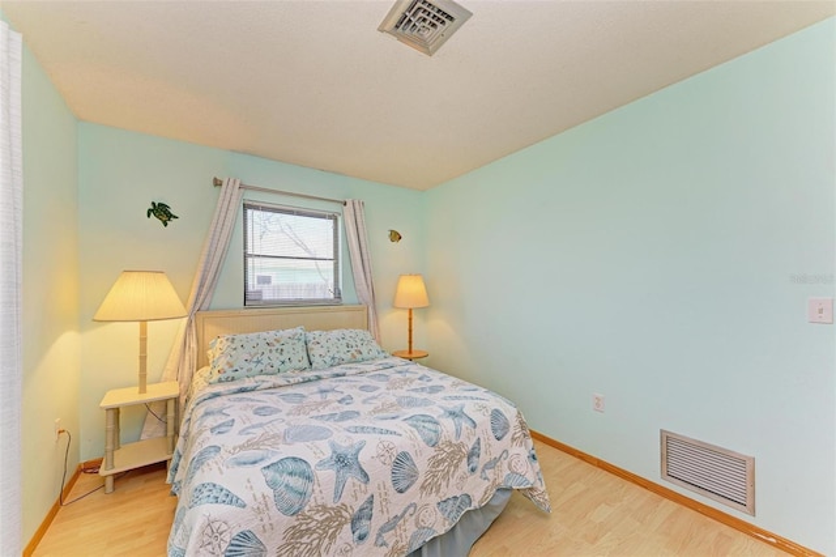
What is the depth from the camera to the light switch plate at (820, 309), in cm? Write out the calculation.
Edge pixels: (820, 297), (820, 324)
True size across the line of sight ≈ 12.1 cm
Apparent size = 324 - 297 = 27 px
Focal length ≈ 330 px
Depth = focal length * true size / apparent size = 330 * 12.1 / 27 = 147.9 cm
